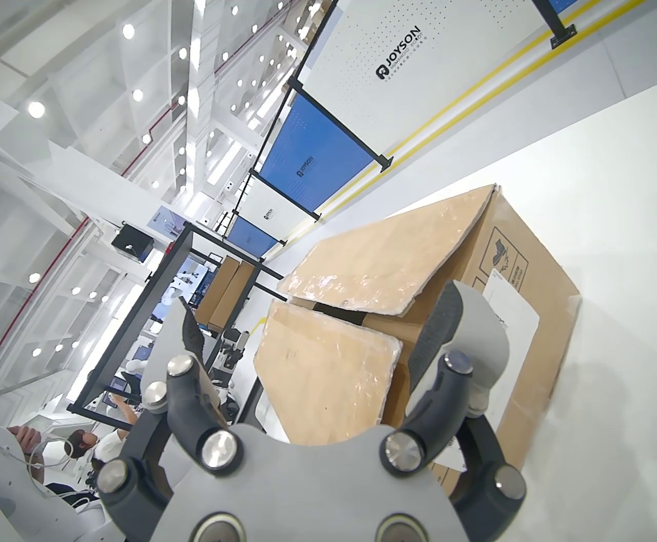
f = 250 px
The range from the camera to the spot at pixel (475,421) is 80 mm.
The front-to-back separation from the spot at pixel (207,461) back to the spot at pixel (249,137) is 5638 mm.
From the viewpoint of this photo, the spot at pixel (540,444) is 200 mm away.
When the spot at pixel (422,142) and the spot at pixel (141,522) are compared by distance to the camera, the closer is the spot at pixel (141,522).
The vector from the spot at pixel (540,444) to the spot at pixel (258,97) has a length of 7259 mm.
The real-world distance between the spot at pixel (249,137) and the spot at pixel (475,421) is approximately 6722 mm.
